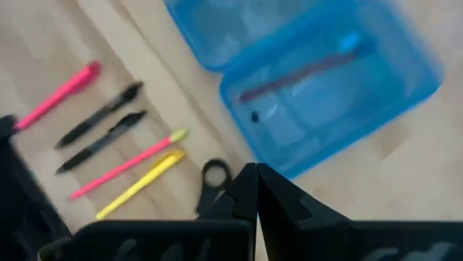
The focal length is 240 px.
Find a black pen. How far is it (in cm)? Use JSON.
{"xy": [132, 118], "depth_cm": 29.1}
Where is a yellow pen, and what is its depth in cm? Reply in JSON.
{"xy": [171, 159], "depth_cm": 28.2}
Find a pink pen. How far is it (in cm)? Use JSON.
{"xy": [89, 72], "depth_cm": 29.7}
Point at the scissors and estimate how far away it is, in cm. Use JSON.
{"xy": [211, 191], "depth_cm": 28.1}
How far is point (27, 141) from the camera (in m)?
0.29
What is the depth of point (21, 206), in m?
0.29
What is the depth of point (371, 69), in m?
0.29
